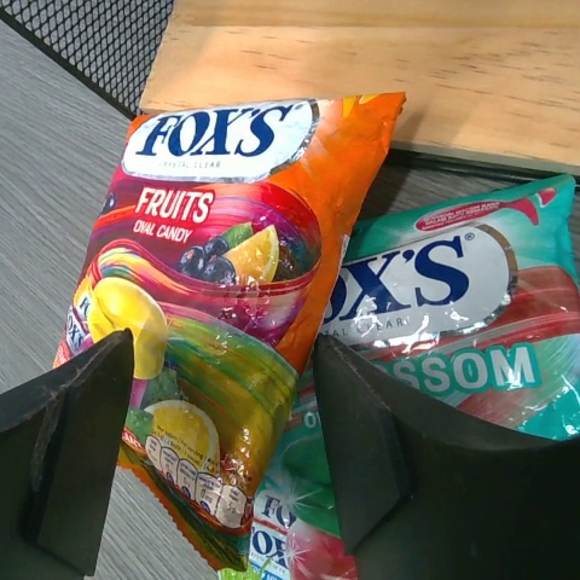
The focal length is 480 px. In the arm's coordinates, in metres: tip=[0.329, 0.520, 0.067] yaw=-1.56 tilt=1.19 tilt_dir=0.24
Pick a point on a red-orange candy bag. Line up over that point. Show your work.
Red-orange candy bag: at (214, 241)
Going straight down, the gripper lands at: (220, 346)
Error right in the picture ≈ 0.005 m
Error up in the picture ≈ 0.030 m
Picture right, in the arm's axes = (cos(yaw), sin(yaw)) = (cos(-1.56), sin(-1.56)) = (0.011, -1.000)
Picture up, in the arm's axes = (-sin(yaw), cos(yaw)) = (1.000, 0.011)
Move = error right × picture right + error up × picture up = 0.005 × (0.011, -1.000) + 0.030 × (1.000, 0.011) = (0.030, -0.005) m
Target = tip + move = (0.329, 0.520) + (0.030, -0.005) = (0.359, 0.515) m
Length of the move = √(0.030² + (-0.005)²) = 0.030 m
Lined up to begin with (within 0.02 m)? 0.030 ≥ 0.02, so no
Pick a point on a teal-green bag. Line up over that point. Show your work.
Teal-green bag: at (457, 315)
Going straight down, the gripper lands at: (220, 346)
Error right in the picture ≈ 0.068 m
Error up in the picture ≈ 0.005 m
Picture right, in the arm's axes = (cos(yaw), sin(yaw)) = (cos(-1.56), sin(-1.56)) = (0.011, -1.000)
Picture up, in the arm's axes = (-sin(yaw), cos(yaw)) = (1.000, 0.011)
Move = error right × picture right + error up × picture up = 0.068 × (0.011, -1.000) + 0.005 × (1.000, 0.011) = (0.006, -0.068) m
Target = tip + move = (0.329, 0.520) + (0.006, -0.068) = (0.335, 0.452) m
Length of the move = √(0.006² + (-0.068)²) = 0.068 m
Lined up to begin with (within 0.02 m)? 0.068 ≥ 0.02, so no
